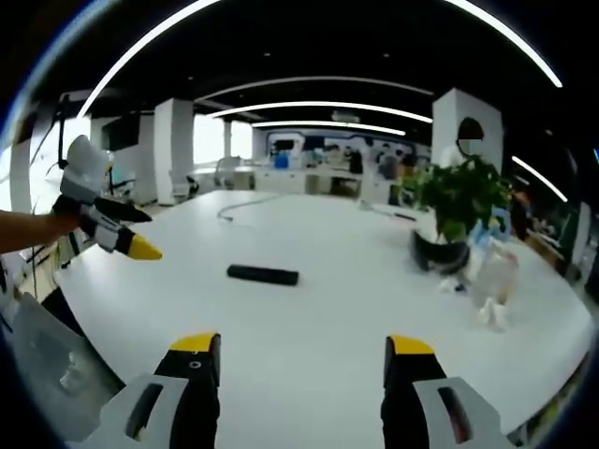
Input: Can you tell how far the potted green plant @ [454, 211] is from the camera?
Output: 38.7 cm.
Input: Can you tell how far the remote control @ [263, 275] is from the camera?
Output: Depth: 38.5 cm.
Input: Depth of the point at [353, 157] minus depth of the point at [321, 282]?
Output: Estimated 280.4 cm.
Input: At what distance from the camera does the point at [437, 283] appear?
Output: Around 37.7 cm.
